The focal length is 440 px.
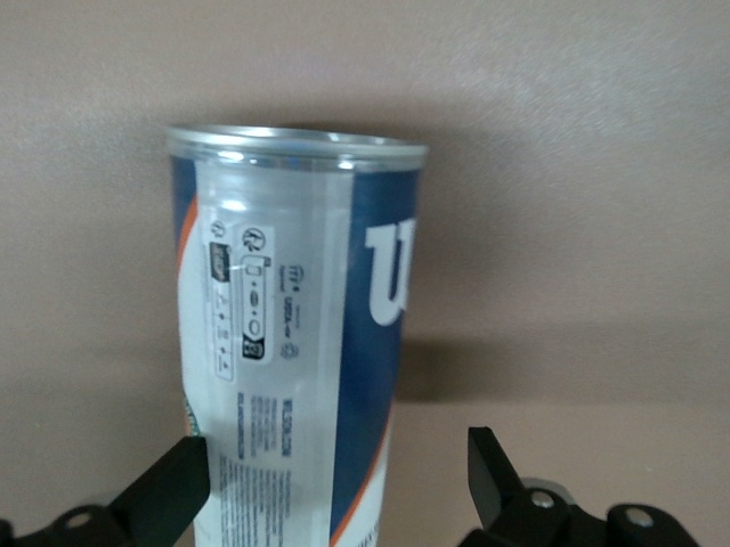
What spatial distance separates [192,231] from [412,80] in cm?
8.6

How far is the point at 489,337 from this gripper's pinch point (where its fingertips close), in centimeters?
6.9

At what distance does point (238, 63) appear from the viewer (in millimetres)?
151

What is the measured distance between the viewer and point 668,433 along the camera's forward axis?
17.5cm

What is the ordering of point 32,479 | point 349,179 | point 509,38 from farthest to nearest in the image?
point 32,479, point 509,38, point 349,179

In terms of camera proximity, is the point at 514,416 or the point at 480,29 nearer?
the point at 480,29

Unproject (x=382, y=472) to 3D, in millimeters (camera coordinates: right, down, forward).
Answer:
(5, 72, 160)

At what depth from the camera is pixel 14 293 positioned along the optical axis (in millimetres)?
197

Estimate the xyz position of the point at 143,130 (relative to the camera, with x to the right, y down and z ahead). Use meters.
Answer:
(-0.084, -0.054, 0.164)

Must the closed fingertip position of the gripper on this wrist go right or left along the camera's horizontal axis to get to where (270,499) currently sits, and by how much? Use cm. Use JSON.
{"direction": "left", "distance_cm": 2.0}

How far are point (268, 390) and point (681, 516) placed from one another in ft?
0.611

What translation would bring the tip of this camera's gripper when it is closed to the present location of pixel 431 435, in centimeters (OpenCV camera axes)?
(3.8, 1.0, 2.7)

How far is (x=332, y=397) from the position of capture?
131 mm

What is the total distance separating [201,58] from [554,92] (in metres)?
0.120

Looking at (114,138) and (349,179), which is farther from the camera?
(114,138)

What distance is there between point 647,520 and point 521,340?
3.22 inches

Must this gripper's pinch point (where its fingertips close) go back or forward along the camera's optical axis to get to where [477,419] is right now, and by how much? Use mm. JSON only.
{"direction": "forward", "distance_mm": 21}

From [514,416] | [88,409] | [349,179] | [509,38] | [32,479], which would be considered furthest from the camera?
[32,479]

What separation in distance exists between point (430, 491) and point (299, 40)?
193 millimetres

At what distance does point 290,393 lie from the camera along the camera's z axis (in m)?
0.128

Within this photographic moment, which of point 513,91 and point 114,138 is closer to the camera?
point 513,91

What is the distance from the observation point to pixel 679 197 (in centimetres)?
14.6

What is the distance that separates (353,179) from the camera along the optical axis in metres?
0.115

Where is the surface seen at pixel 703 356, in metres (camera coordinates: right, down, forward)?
(0.125, 0.030, 0.163)

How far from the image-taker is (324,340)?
0.125 metres

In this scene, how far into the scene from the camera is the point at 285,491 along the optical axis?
13.8 cm

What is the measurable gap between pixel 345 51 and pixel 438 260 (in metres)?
0.079
